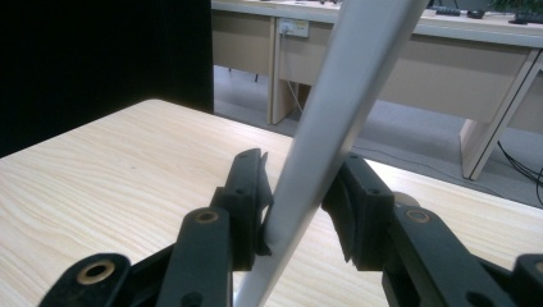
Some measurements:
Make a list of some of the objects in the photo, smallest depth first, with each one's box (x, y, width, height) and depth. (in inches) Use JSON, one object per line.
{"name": "wooden office desk", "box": [0, 101, 543, 205], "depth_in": 15.1}
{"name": "black keyboard", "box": [514, 13, 29, 11], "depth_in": 48.6}
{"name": "wooden office desk", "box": [213, 0, 330, 179], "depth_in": 48.6}
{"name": "black computer mouse", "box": [467, 9, 18, 10], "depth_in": 51.5}
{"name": "black keyboard", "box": [433, 6, 28, 11], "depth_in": 54.0}
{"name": "white power strip", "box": [279, 18, 30, 19], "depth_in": 60.0}

